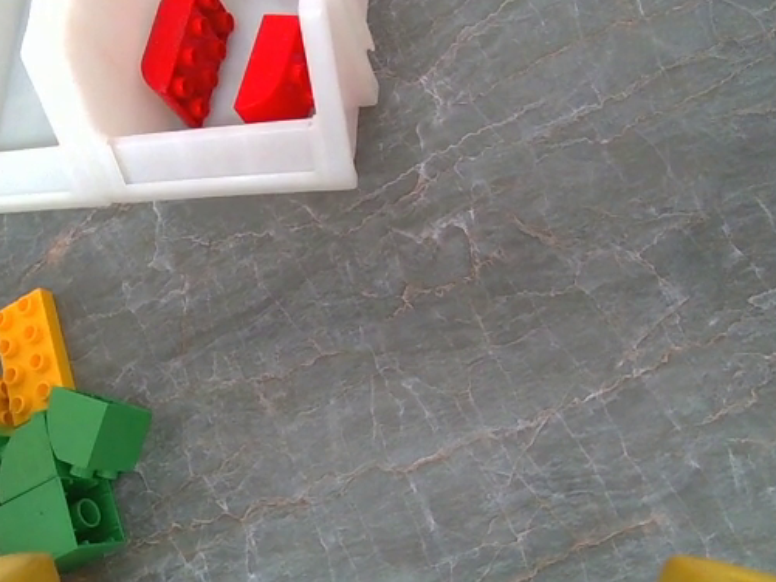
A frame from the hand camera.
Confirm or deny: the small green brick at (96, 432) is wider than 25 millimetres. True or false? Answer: True
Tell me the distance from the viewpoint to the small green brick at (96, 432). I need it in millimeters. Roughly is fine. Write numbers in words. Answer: Two hundred fifty-one millimetres
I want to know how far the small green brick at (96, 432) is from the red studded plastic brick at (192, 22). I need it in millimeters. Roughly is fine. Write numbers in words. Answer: One hundred ninety-four millimetres
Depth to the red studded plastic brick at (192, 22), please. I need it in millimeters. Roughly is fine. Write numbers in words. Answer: Two hundred eighty-two millimetres
